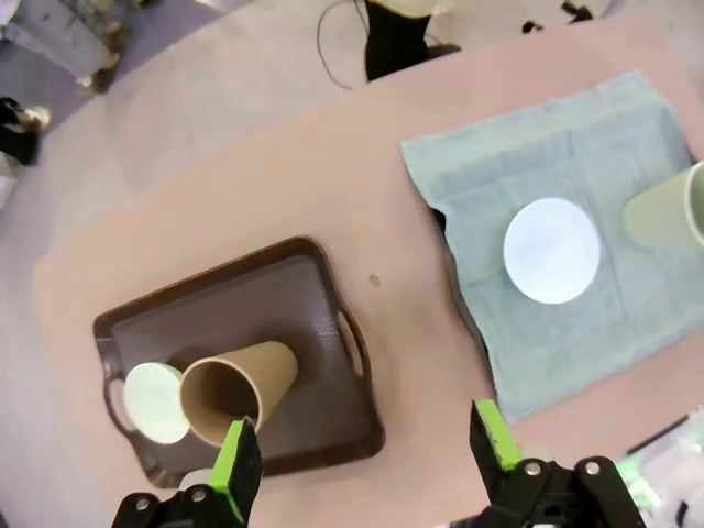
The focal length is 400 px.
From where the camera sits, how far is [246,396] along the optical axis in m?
0.437

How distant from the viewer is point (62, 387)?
0.520m

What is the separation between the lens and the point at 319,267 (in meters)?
0.473

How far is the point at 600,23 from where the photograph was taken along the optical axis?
1.399 ft

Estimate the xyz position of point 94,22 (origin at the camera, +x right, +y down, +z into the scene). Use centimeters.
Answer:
(-101.8, -101.1, 115.5)

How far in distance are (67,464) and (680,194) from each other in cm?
221.1

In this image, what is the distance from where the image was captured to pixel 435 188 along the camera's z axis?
17.57 inches

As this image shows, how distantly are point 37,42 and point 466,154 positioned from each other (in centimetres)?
150.1

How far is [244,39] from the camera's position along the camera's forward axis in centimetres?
130.5

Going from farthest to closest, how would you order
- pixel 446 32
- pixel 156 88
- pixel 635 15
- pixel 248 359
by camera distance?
pixel 156 88
pixel 446 32
pixel 635 15
pixel 248 359

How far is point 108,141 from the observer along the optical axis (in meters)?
1.387

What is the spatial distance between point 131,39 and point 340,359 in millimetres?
1728

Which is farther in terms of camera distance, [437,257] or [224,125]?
[224,125]

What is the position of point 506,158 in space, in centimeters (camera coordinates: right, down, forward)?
(19.1, -13.5, 43.5)

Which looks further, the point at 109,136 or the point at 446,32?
the point at 109,136

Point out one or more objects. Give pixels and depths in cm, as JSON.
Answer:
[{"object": "brown tray", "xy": [219, 297], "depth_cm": 48.9}, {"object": "mint green bowl", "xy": [154, 403], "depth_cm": 48.4}, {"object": "brown tumbler", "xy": [235, 389], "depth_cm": 42.6}, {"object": "blue-green mat", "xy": [549, 154], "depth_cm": 42.8}, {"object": "light blue bowl", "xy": [551, 249], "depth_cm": 38.3}, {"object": "pale green tumbler", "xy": [664, 216], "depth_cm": 30.0}]

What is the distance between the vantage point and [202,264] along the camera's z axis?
492 millimetres

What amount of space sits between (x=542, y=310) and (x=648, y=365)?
196 mm
